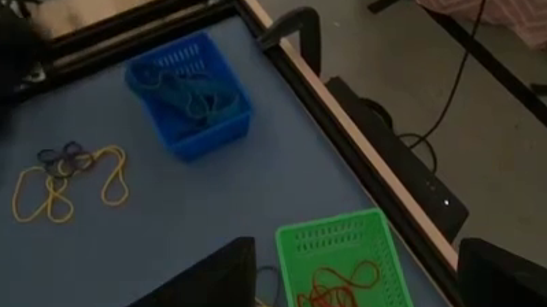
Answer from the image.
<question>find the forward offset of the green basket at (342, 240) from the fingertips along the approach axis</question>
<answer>336 mm</answer>
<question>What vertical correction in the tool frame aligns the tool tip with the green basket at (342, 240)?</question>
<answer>179 mm down</answer>
